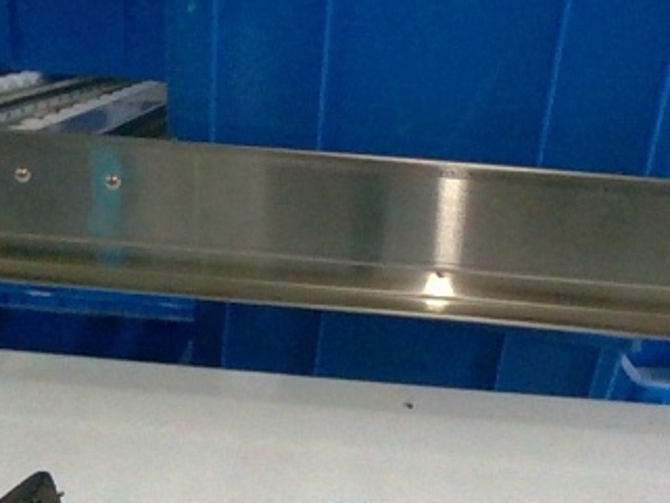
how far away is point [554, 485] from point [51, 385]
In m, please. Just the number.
0.343
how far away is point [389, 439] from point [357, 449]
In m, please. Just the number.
0.024
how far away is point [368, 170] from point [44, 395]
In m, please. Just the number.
0.272
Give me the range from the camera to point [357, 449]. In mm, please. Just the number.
532
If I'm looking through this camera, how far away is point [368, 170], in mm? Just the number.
486
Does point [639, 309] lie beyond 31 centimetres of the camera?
yes
